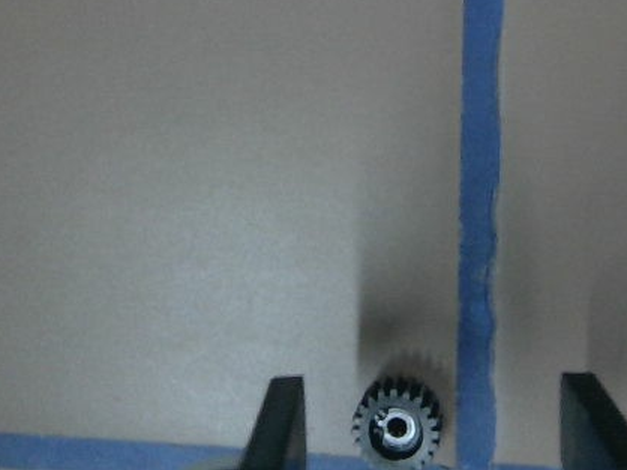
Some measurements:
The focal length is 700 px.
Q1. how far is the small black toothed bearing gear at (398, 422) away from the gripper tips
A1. 1.7 cm

